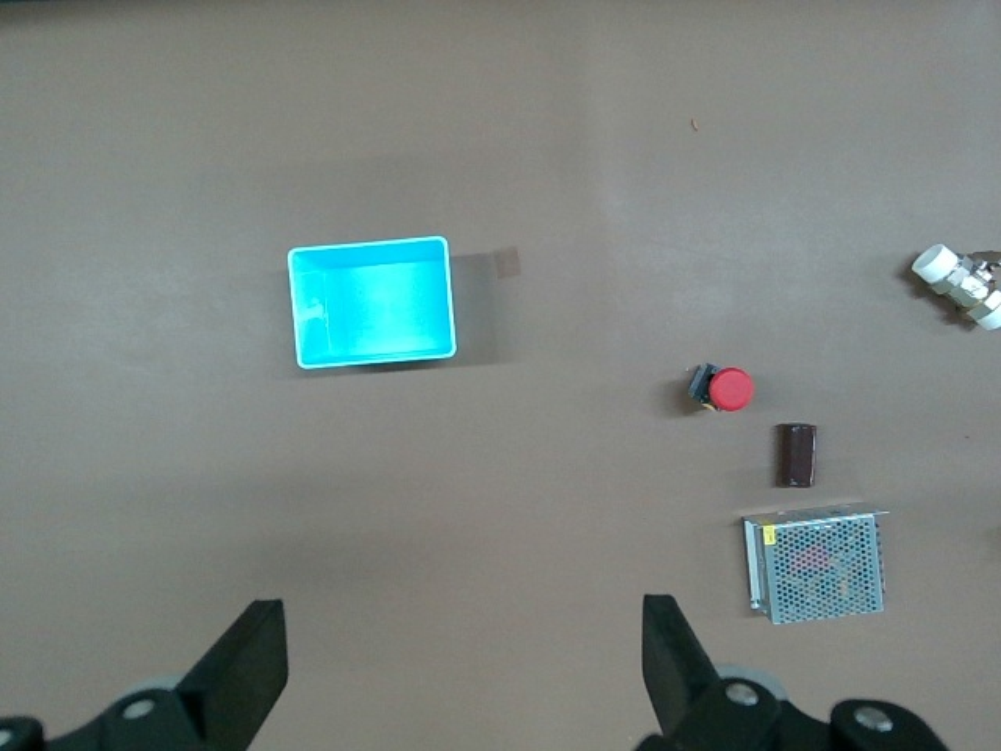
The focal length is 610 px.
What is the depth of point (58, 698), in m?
0.633
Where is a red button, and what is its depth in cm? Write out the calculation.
Location: (731, 387)
Edge pixels: (709, 389), (753, 389)
Size in the image = 753 − 709 = 44 px
Real size ≈ 3.9 cm
Distance from the camera = focal length × real size ÷ size in the image = 610 × 3.9 ÷ 44 = 54.1 cm
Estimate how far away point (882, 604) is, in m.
0.595
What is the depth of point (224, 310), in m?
0.614
